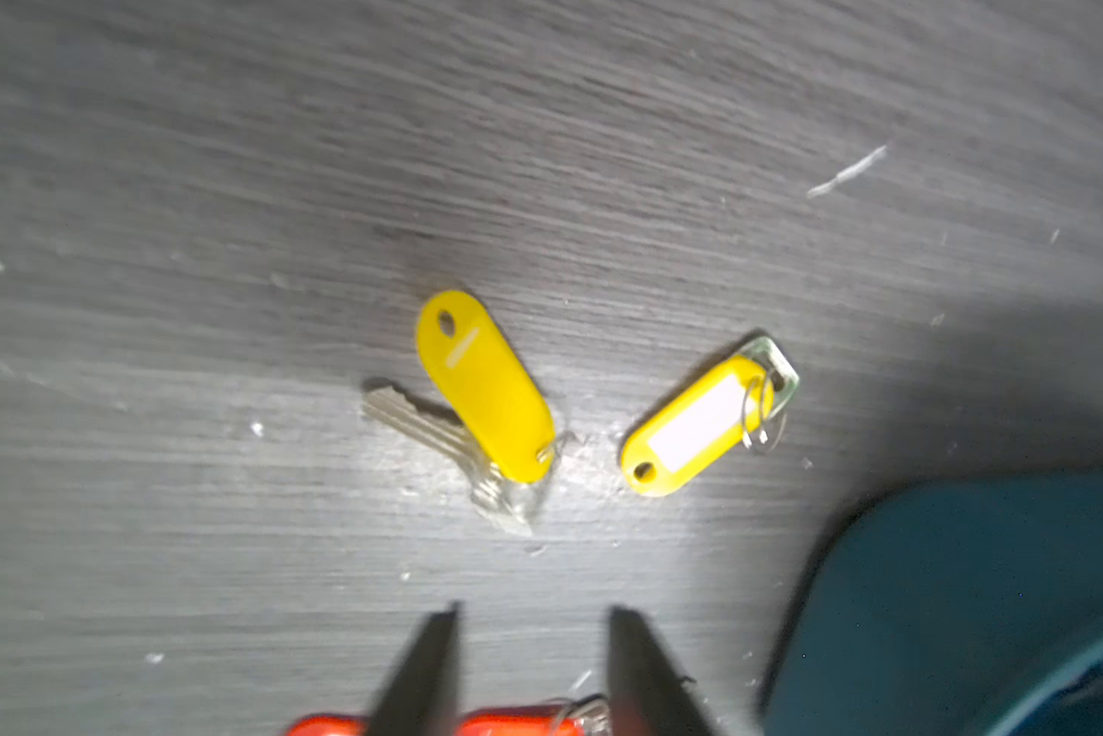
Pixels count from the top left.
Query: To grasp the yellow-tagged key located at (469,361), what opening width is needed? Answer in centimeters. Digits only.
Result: 2.0
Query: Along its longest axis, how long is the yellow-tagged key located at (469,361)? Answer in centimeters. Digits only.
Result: 5.3
